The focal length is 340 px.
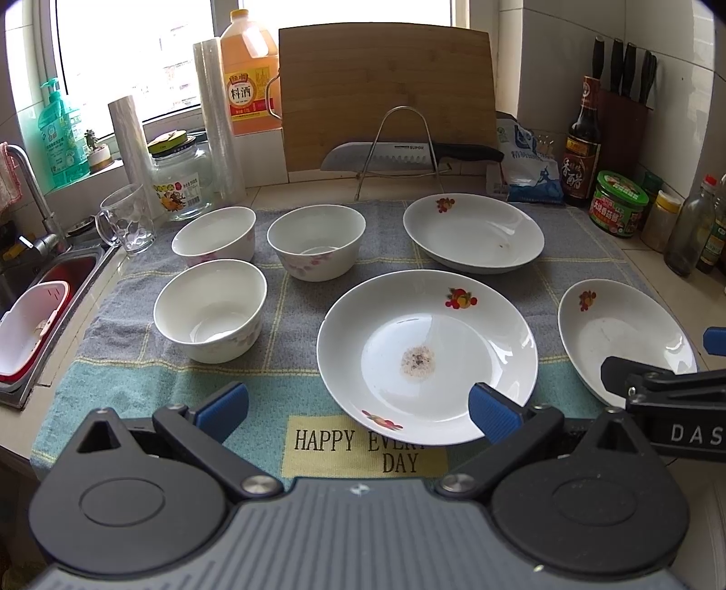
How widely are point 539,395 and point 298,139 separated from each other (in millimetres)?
476

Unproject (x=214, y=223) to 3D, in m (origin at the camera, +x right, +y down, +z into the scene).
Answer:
(-0.193, -0.108, 0.414)

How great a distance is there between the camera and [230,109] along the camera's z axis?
50.2 cm

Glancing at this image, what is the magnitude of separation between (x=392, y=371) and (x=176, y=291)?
0.722ft

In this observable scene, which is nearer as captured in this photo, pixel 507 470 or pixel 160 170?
pixel 507 470

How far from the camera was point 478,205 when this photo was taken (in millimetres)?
455

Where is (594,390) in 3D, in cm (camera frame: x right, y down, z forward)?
(19.1, 7.0, 21.9)

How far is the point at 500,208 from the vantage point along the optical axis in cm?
44.0

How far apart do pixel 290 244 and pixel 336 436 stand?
9.21 inches

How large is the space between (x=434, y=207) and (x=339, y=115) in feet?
0.680

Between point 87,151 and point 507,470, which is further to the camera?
point 87,151

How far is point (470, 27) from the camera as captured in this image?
47.1cm

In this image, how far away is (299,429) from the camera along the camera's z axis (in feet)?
0.813

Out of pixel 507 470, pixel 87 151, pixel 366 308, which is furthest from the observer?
pixel 87 151

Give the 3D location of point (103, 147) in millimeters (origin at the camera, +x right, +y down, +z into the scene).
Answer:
(-578, -356, 538)

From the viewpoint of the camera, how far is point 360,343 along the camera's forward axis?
0.975ft

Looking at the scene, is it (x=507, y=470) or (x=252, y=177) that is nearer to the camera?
(x=507, y=470)

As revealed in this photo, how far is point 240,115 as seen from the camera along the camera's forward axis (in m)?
0.510

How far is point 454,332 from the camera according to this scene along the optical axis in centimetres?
30.6

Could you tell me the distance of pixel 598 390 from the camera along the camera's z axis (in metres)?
0.239

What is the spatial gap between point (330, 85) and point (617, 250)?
1.697 feet

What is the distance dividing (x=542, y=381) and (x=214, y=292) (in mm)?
327

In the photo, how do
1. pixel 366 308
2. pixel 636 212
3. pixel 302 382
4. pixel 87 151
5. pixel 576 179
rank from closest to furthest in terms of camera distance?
pixel 302 382
pixel 366 308
pixel 636 212
pixel 576 179
pixel 87 151
